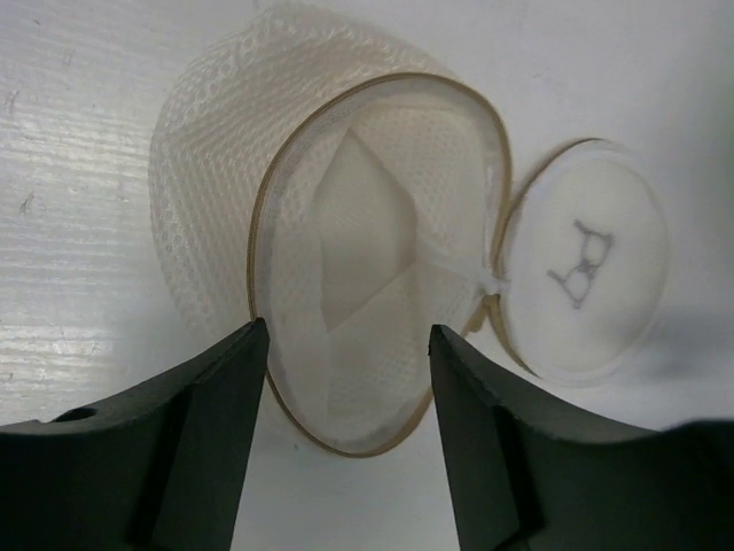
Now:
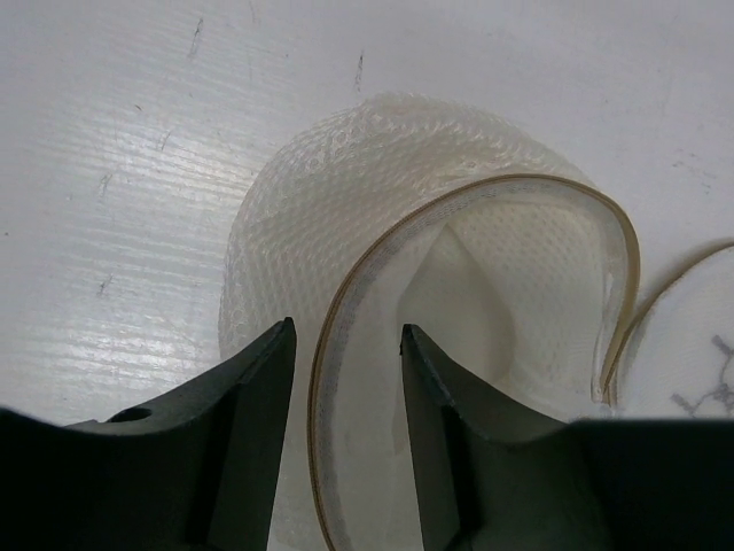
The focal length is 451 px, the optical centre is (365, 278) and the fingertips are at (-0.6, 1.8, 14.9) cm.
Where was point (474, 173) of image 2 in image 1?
[368, 76]
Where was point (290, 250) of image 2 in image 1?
[211, 157]
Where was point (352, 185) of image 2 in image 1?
[262, 91]
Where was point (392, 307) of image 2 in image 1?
[310, 196]
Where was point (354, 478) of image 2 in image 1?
[295, 353]
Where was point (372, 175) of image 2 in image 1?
[279, 80]
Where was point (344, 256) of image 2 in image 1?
[262, 161]
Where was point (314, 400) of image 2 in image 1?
[252, 286]
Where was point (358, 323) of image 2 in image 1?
[283, 212]
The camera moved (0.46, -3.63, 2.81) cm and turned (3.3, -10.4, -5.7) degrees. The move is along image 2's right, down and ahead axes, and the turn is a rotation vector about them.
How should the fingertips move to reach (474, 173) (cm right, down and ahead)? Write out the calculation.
Match in image 1: (368, 76)
Lens distortion: small
With the camera's turn undone = (368, 76) rotated by (-3.3, 10.4, 5.7) degrees = (469, 108)
Disparity in y = 108 - 173 = -65 px
Pixels from centre = 108 - 278 = -170 px
Depth = (focal length · move down - pixels from centre · move ahead) / disparity = (451 · (-3.63) - (-170) · 2.81) / (-65) = (-1637.13 - (-477.7)) / (-65) = -1159.43 / (-65) = 17.8 cm
Right of the camera = (x - centre x) · depth / focal length = (474 - 365) · 17.8 / 451 = 4.3 cm
Down from the camera = (y - centre y) · depth / focal length = (173 - 278) · 17.8 / 451 = -4.1 cm
Offset = (right, down, depth) - fingertips = (4.3, -4.1, 17.8) - (-0.6, 1.8, 14.9) = (4.9, -5.9, 2.9) cm
Would closing now pinch that exact spot? no
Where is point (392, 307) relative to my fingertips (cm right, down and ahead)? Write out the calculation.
Match in image 1: (310, 196)
Lens distortion: small
With the camera's turn undone = (310, 196) rotated by (-3.3, 10.4, 5.7) degrees = (399, 222)
Disparity in y = 222 - 307 = -85 px
Pixels from centre = 222 - 278 = -56 px
Depth = (focal length · move down - pixels from centre · move ahead) / disparity = (451 · (-3.63) - (-56) · 2.81) / (-85) = (-1637.13 - (-157.36)) / (-85) = -1479.77 / (-85) = 17.4 cm
Right of the camera = (x - centre x) · depth / focal length = (392 - 365) · 17.4 / 451 = 1.0 cm
Down from the camera = (y - centre y) · depth / focal length = (307 - 278) · 17.4 / 451 = 1.1 cm
Offset = (right, down, depth) - fingertips = (1.0, 1.1, 17.4) - (-0.6, 1.8, 14.9) = (1.6, -0.7, 2.5) cm
Would closing now pinch that exact spot? no
